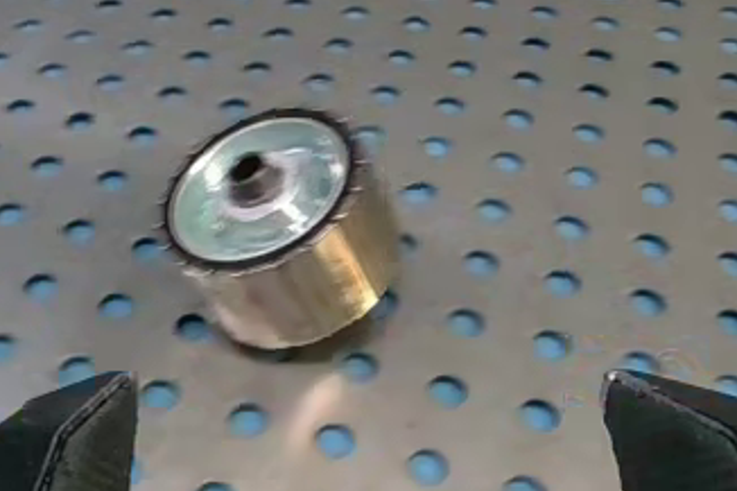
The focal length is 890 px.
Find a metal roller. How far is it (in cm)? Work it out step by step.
Location: (279, 225)
Opposite edges: (229, 130), (340, 330)
Span in the image = √((340 − 229)² + (330 − 130)²) = 229 px
Actual span ≈ 3.9 cm
Depth = focal length × actual span / span in the image = 890 × 3.9 / 229 = 15.2 cm
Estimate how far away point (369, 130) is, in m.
0.194
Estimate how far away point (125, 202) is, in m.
0.181
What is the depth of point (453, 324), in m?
0.160
